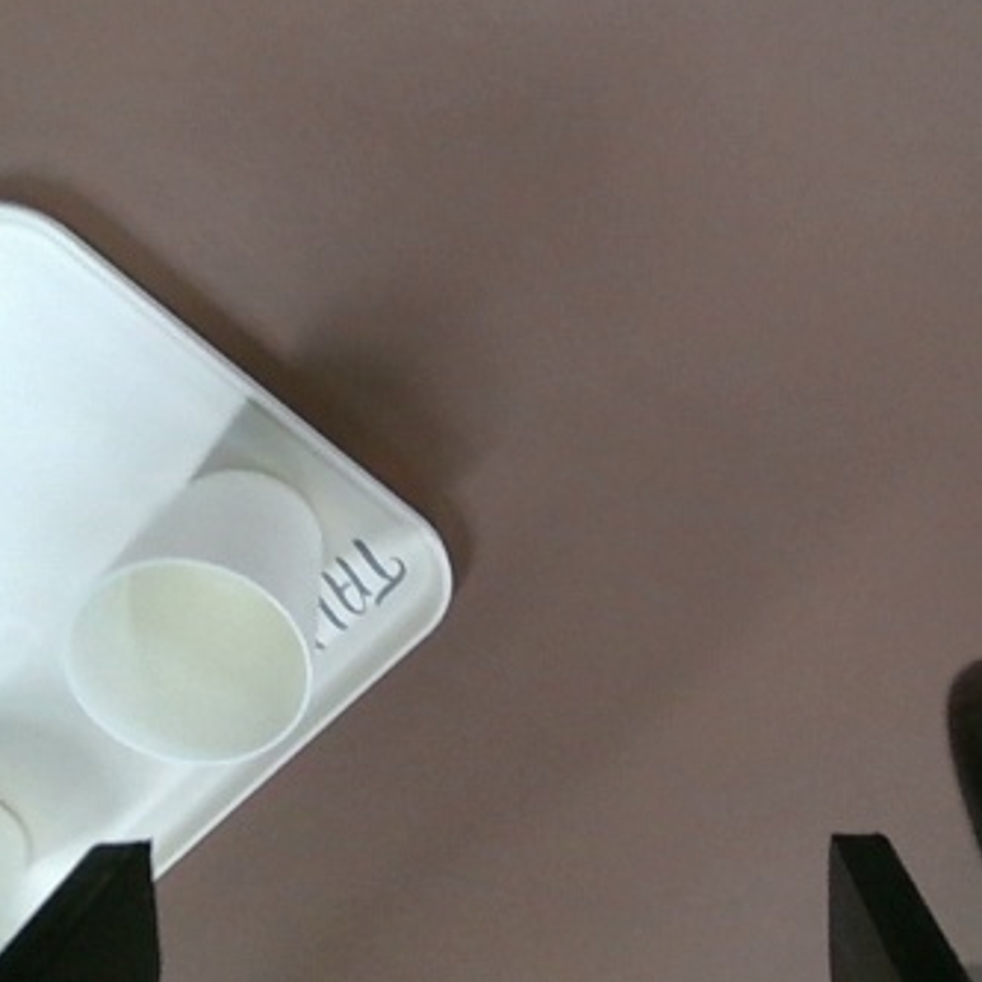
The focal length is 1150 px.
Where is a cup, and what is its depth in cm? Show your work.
Location: (190, 641)
Opposite edges: (181, 758), (203, 479)
Size in the image = √((203 - 181)² + (758 - 479)²) = 280 px
Actual size ≈ 9.3 cm
Distance from the camera = focal length · actual size / size in the image = 1150 · 9.3 / 280 = 38.2 cm
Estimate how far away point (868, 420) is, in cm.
41.3
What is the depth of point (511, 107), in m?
0.364
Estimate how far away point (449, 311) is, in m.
0.392
